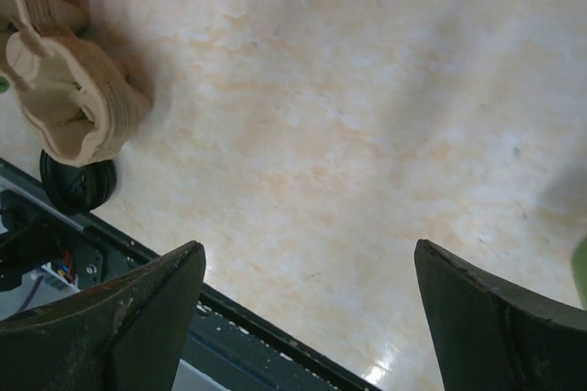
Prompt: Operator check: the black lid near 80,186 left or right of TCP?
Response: I'm going with left.

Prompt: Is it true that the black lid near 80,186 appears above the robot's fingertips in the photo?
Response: Yes.

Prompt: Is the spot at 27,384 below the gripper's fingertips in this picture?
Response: Yes.

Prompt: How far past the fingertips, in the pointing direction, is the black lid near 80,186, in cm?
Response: About 20 centimetres, forward only.

